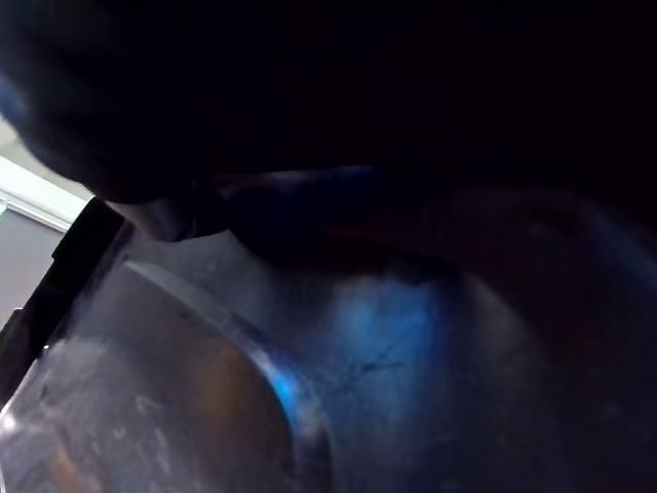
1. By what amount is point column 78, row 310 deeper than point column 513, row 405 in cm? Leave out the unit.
11.5
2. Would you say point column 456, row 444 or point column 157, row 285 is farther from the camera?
point column 157, row 285
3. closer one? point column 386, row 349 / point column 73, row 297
point column 386, row 349
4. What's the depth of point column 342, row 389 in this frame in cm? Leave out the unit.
8.4
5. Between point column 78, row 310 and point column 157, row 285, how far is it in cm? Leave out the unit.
7.3
